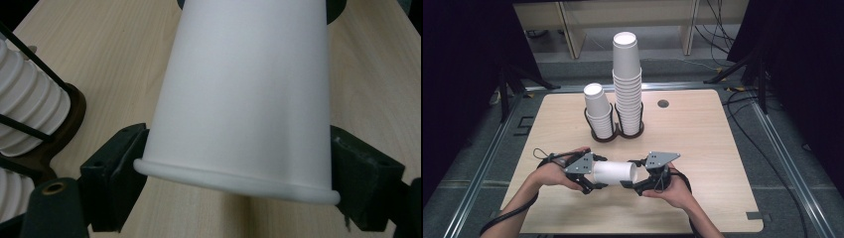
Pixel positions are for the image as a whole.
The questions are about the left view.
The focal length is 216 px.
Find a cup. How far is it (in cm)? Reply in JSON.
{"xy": [243, 99], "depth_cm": 6.2}
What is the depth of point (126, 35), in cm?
29.8
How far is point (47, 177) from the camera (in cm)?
18.8
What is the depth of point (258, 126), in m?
0.061
